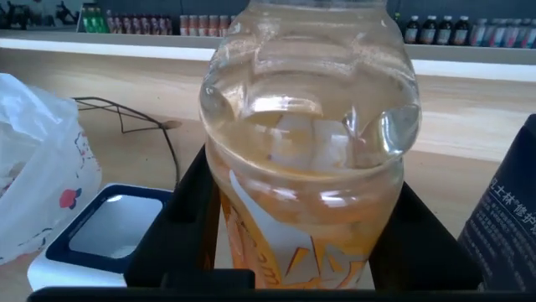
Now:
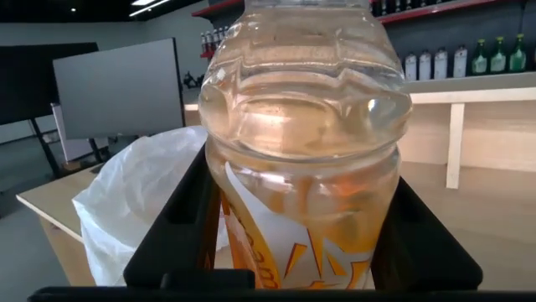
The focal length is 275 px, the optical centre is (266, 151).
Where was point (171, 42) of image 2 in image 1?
out of view
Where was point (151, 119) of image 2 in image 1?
out of view
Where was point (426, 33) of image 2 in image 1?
out of view
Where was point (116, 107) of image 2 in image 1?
out of view
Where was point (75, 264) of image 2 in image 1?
out of view
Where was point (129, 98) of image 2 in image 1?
out of view
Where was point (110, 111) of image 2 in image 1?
out of view
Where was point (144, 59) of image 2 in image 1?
out of view
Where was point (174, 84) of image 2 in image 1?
out of view
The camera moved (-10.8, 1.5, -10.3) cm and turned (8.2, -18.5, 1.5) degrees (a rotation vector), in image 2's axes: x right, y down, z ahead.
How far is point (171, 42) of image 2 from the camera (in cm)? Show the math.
In image 1: out of view, so can't triangulate
Depth by eye ≈ 78.5 cm
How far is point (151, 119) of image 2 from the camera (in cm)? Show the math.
In image 1: out of view, so can't triangulate
Depth by eye ≈ 86.7 cm
